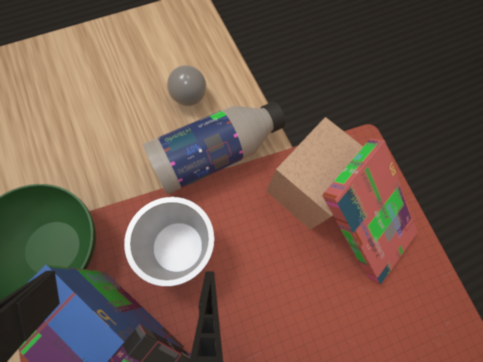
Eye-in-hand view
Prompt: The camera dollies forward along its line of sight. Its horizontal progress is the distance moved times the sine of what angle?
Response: 19 degrees.

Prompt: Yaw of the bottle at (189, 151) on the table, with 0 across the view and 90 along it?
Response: 28 degrees.

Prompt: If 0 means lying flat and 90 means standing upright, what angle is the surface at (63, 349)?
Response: 0 degrees.

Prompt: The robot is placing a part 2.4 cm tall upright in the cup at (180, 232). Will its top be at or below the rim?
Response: Yes.

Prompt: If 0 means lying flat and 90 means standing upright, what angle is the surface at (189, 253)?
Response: 0 degrees.

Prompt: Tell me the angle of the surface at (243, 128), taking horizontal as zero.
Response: 21 degrees.

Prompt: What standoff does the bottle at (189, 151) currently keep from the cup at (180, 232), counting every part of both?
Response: 1.6 cm.

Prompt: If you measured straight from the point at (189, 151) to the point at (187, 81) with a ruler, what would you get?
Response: 8.6 cm.

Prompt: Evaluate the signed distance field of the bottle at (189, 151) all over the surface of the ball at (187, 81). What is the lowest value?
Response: 2.9 cm.

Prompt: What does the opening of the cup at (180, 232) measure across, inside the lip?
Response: 6.4 cm.

